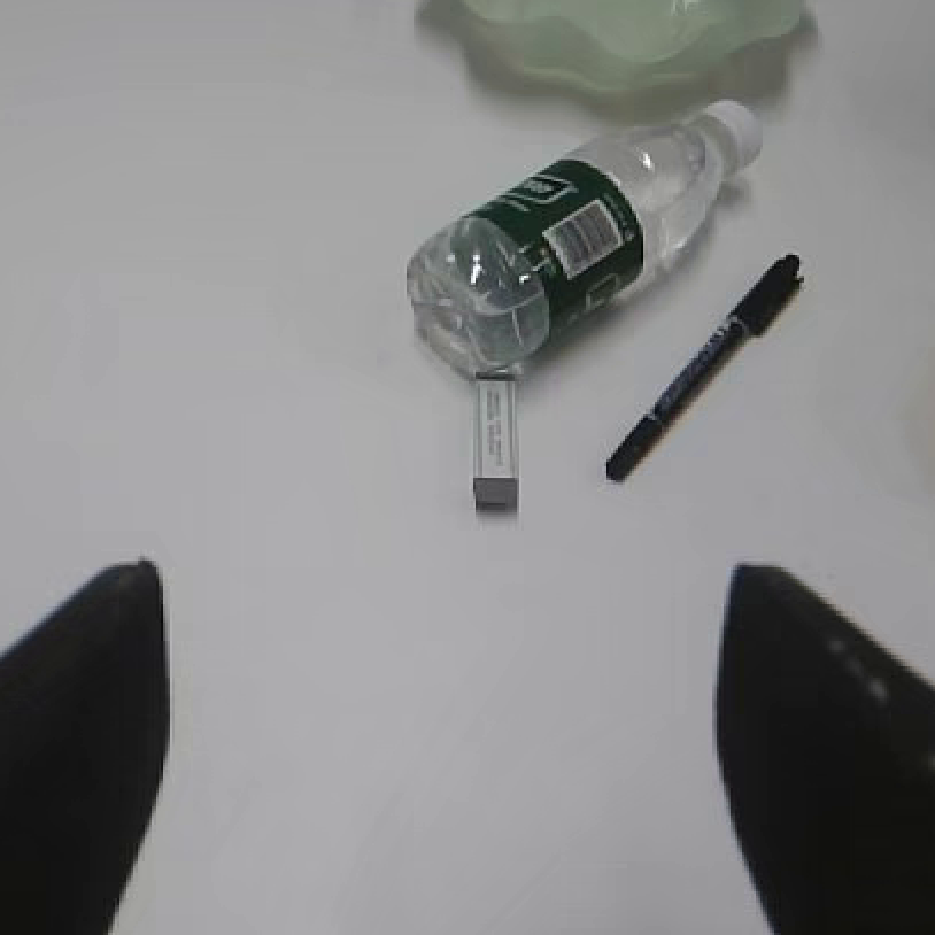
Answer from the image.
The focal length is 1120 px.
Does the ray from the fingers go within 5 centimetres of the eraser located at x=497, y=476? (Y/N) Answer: N
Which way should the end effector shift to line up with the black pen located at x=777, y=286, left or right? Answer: Right
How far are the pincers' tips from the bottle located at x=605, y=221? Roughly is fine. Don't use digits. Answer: Thirty-two centimetres
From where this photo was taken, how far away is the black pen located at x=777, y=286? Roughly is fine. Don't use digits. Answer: Forty-six centimetres
